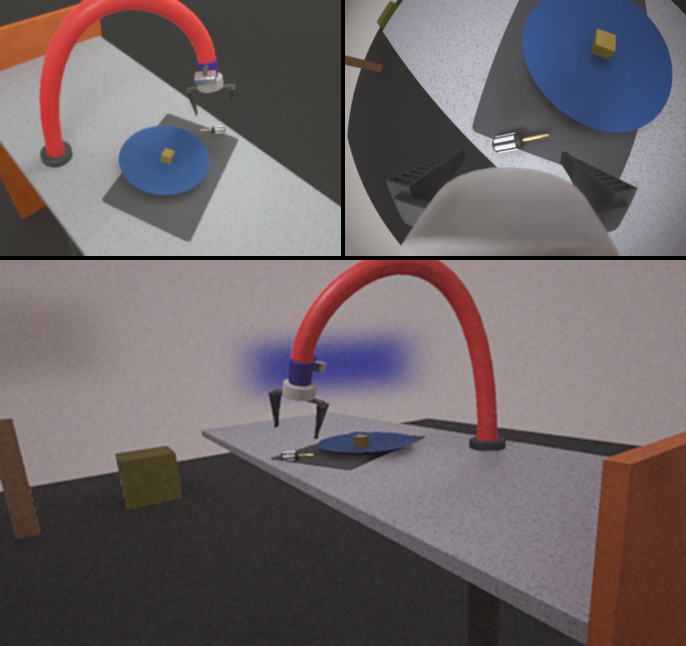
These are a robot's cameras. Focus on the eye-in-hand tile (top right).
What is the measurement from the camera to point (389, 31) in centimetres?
33.8

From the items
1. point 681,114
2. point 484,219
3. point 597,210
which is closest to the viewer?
point 484,219

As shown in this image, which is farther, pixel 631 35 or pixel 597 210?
pixel 631 35

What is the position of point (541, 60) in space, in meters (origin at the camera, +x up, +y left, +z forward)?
(0.098, -0.038, 0.196)

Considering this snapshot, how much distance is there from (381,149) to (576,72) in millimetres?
2903

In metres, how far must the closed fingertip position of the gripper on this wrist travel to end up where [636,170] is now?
0.207

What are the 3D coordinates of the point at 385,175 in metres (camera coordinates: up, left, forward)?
(-0.822, 2.262, 1.779)

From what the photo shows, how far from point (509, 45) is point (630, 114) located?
21.8 centimetres

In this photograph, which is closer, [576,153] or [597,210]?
[597,210]

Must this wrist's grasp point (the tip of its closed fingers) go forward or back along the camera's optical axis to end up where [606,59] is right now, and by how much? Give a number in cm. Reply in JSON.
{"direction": "forward", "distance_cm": 2.9}

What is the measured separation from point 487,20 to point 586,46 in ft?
0.625

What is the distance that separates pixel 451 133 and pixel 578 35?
136.1 cm

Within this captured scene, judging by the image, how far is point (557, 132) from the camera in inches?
8.22

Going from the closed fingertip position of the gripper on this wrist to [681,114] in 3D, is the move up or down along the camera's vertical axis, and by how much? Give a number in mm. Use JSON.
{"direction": "up", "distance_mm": 54}

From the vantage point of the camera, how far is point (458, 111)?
25.2 cm

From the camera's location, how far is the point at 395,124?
159.4 cm

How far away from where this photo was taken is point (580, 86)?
0.191 metres

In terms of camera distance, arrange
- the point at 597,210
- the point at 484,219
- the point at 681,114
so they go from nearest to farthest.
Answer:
the point at 484,219 → the point at 597,210 → the point at 681,114

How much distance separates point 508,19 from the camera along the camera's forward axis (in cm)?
22.2

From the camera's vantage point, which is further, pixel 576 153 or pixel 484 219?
pixel 576 153

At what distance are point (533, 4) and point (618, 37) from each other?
163mm

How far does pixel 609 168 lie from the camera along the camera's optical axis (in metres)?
0.189

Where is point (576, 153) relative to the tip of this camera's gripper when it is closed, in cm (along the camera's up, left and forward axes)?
(-0.7, -9.2, 5.2)

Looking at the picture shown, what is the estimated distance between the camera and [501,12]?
225 millimetres

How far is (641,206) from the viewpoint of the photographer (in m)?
0.174

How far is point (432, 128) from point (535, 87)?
1.493 meters

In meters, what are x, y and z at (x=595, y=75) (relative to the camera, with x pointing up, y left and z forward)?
(0.076, -0.117, 0.187)
